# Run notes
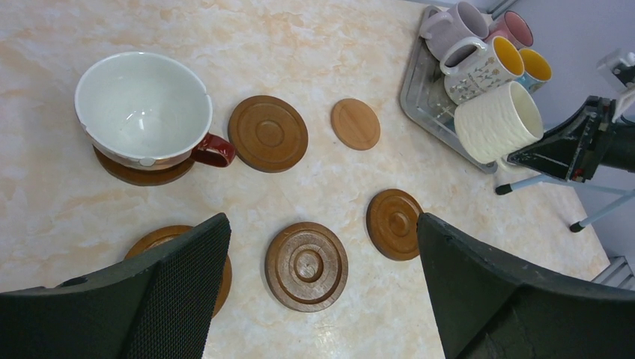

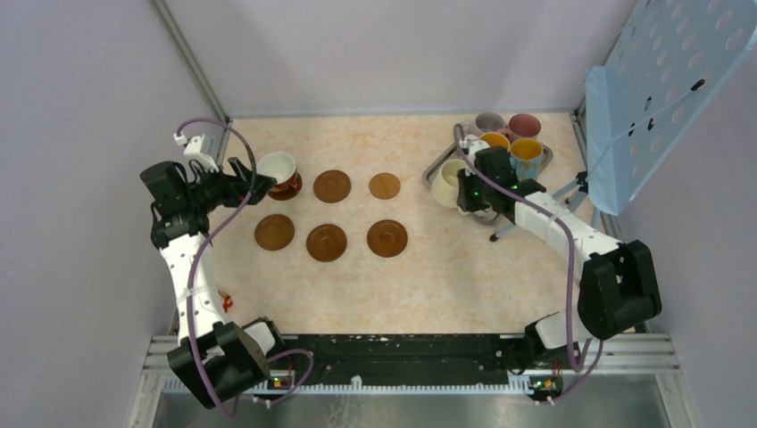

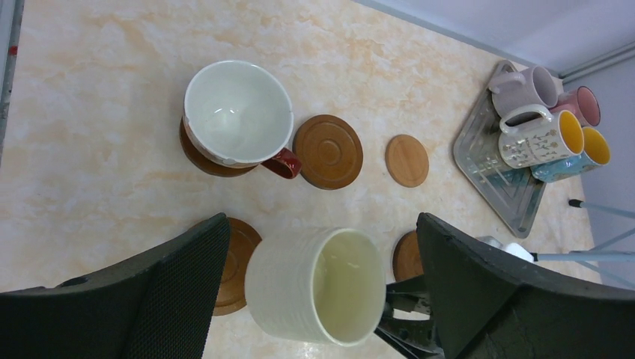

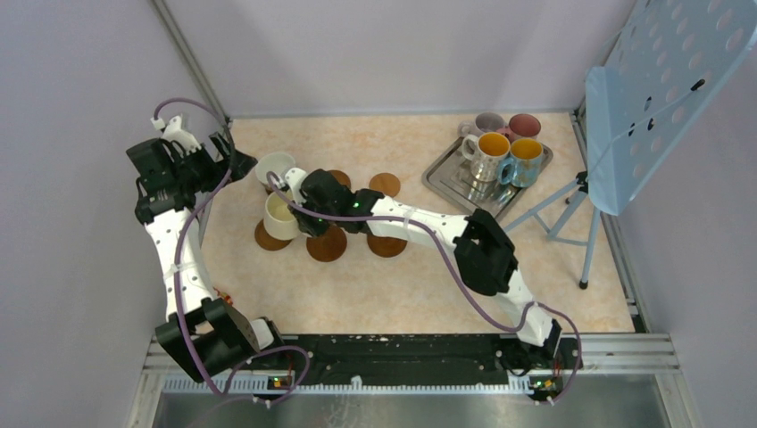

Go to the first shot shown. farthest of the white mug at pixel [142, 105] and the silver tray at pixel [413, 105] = the silver tray
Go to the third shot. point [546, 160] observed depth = 614 millimetres
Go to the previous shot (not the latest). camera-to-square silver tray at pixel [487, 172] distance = 643 millimetres
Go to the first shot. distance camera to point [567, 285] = 68 millimetres
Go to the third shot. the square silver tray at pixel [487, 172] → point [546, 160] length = 105 millimetres
